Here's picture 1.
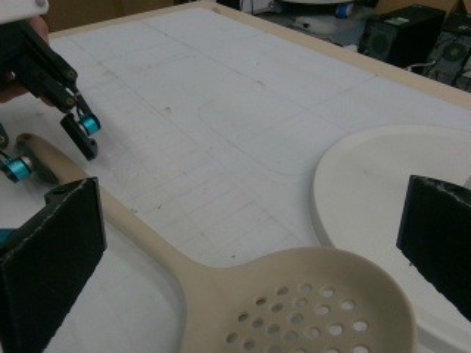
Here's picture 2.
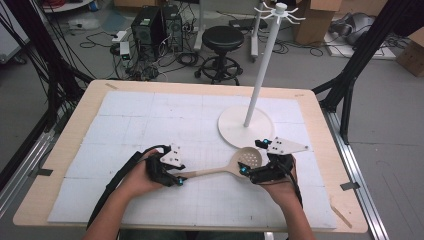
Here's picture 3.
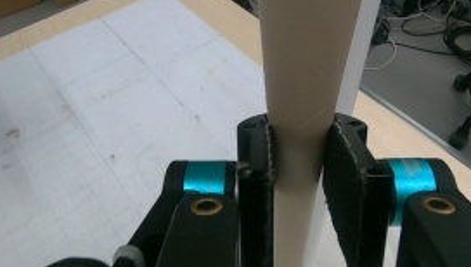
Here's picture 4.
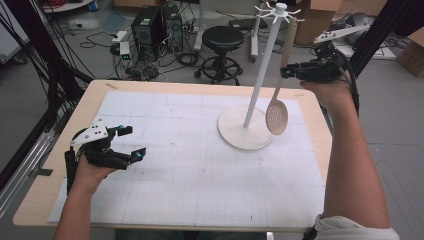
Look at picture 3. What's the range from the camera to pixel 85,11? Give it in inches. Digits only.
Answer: 28.4
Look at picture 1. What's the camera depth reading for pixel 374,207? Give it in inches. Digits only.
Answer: 8.8
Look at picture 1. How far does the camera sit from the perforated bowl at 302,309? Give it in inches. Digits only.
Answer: 6.1
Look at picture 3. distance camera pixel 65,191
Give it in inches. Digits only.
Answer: 18.3
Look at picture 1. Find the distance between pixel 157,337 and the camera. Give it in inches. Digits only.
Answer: 6.6
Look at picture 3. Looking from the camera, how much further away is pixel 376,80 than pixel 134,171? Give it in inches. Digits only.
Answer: 38.2
